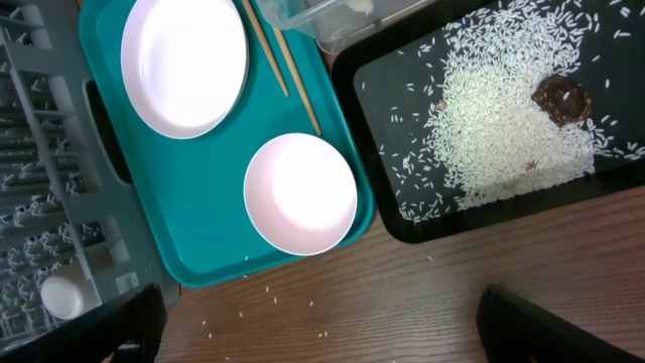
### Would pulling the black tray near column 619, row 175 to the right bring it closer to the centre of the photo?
no

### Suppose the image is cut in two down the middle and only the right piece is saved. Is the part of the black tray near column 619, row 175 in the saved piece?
yes

